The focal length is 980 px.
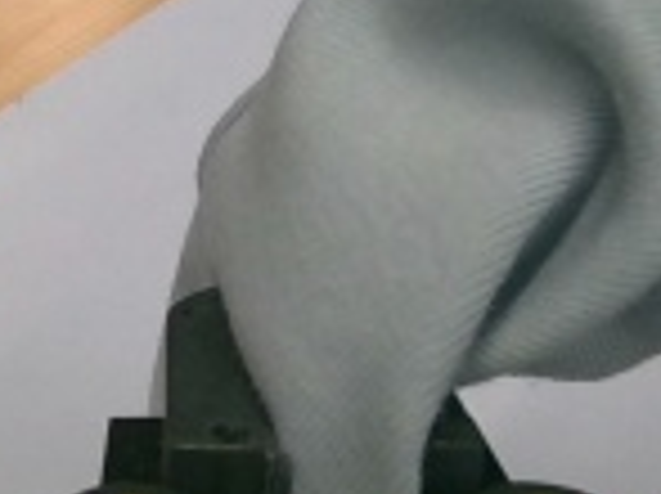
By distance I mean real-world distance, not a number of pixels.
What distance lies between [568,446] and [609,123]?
0.969ft

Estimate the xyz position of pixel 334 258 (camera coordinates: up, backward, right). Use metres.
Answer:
(-0.001, -0.086, 0.000)

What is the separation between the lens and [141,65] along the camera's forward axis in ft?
1.492

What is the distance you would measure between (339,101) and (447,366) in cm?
2.5

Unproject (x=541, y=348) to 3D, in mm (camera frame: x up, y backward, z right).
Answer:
(-9, -90, 18)

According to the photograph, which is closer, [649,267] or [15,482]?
[649,267]

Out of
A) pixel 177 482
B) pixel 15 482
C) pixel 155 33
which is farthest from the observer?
pixel 155 33

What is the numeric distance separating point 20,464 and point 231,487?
286 millimetres

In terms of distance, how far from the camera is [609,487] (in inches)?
13.97

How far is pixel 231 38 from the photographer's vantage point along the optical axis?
46.9 centimetres

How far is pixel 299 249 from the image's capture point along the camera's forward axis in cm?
8.7

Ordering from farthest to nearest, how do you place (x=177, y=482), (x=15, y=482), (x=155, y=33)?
(x=155, y=33)
(x=15, y=482)
(x=177, y=482)

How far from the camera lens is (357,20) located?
9.2 cm

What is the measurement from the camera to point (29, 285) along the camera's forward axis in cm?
38.2

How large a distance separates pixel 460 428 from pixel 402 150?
25mm

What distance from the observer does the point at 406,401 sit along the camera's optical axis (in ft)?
0.269

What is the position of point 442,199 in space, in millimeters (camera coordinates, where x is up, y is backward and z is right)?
(4, -84, 9)

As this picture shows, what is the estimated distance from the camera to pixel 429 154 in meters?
0.086

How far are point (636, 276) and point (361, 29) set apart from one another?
3.2 centimetres

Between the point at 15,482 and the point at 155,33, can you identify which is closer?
the point at 15,482

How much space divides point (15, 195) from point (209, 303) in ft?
1.050

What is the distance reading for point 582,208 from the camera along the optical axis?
88mm

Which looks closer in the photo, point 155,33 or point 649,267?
point 649,267
